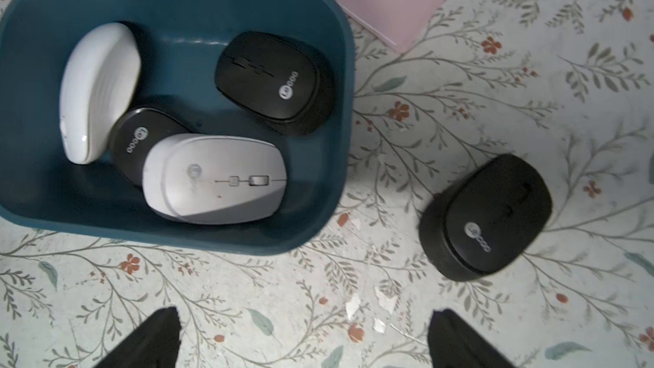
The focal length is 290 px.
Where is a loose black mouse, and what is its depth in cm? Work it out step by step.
Location: (487, 218)
Edges: (428, 258), (545, 182)
Size in the image = sqrt((545 - 428)^2 + (258 - 182)^2) = 140 px
Real size ≈ 9.9 cm
Depth = focal length * real size / size in the image = 290 * 9.9 / 140 = 20.5 cm
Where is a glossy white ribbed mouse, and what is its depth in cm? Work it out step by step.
Location: (99, 92)
Edges: (72, 162), (118, 23)
Size in the image = sqrt((118 - 72)^2 + (162 - 23)^2) = 146 px
Real size ≈ 10.5 cm
Depth = focal length * real size / size in the image = 290 * 10.5 / 146 = 20.9 cm
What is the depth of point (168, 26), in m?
0.24
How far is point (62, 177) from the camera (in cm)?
23.4
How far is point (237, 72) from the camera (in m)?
0.23
